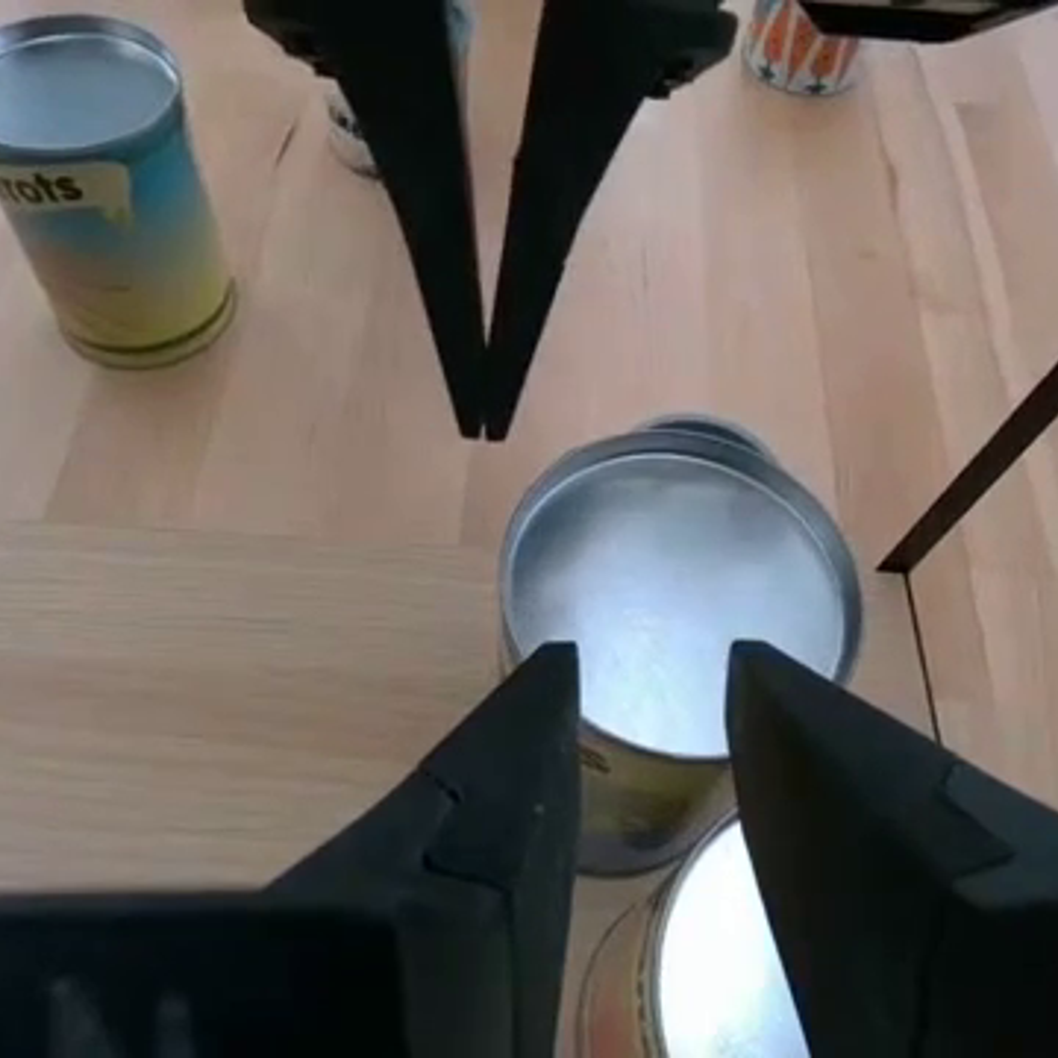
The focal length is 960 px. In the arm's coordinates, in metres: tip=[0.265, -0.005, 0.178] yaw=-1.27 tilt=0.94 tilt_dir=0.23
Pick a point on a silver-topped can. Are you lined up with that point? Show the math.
Silver-topped can: at (683, 983)
Spot straight below the gripper: (538, 956)
Gap right in the image: about 0.011 m
Gap up in the image: about -0.025 m
Image right, in the arm's axes = (cos(yaw), sin(yaw)) = (cos(-1.27), sin(-1.27)) = (0.296, -0.955)
Image up, in the arm's axes = (-sin(yaw), cos(yaw)) = (0.955, 0.296)
Move = gap right * image right + gap up * image up = 0.011 * (0.296, -0.955) + (-0.025) * (0.955, 0.296) = (-0.021, -0.018) m
Target = tip + move = (0.265, -0.005) + (-0.021, -0.018) = (0.244, -0.023) m
Length of the move = sqrt((-0.021)^2 + (-0.018)^2) = 0.028 m
Lined up (within 0.02 m)? 0.028 >= 0.02, so no
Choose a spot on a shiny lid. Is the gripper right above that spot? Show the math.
Shiny lid: at (63, 83)
Spot straight below the gripper: (538, 956)
Gap right in the image: about -0.162 m
Gap up in the image: about 0.231 m
Image right, in the arm's axes = (cos(yaw), sin(yaw)) = (cos(-1.27), sin(-1.27)) = (0.296, -0.955)
Image up, in the arm's axes = (-sin(yaw), cos(yaw)) = (0.955, 0.296)
Move = gap right * image right + gap up * image up = -0.162 * (0.296, -0.955) + 0.231 * (0.955, 0.296) = (0.173, 0.223) m
Target = tip + move = (0.265, -0.005) + (0.173, 0.223) = (0.438, 0.218) m
Length of the move = sqrt(0.173^2 + 0.223^2) = 0.282 m
Lined up (within 0.02 m)? 0.282 >= 0.02, so no
